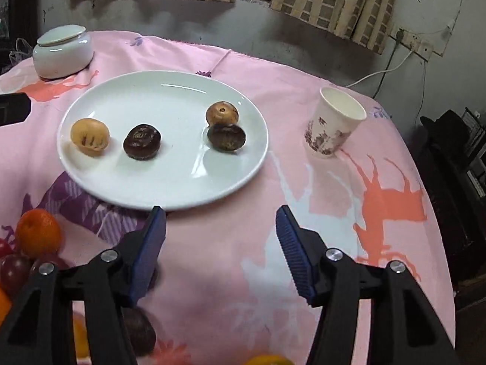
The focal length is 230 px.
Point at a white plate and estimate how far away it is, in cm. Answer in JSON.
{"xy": [188, 173], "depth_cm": 24.5}
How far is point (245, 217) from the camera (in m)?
0.220
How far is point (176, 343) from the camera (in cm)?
12.5
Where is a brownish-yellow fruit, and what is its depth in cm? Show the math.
Location: (222, 113)
Edges: (205, 114), (237, 112)
Size in the image = sqrt((237 - 205)^2 + (114 - 112)^2) = 32 px
Real size ≈ 4.1 cm
Depth = focal length * real size / size in the image = 230 * 4.1 / 32 = 29.5 cm
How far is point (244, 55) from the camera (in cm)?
51.2
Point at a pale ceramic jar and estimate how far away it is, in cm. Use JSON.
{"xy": [62, 52], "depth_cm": 31.9}
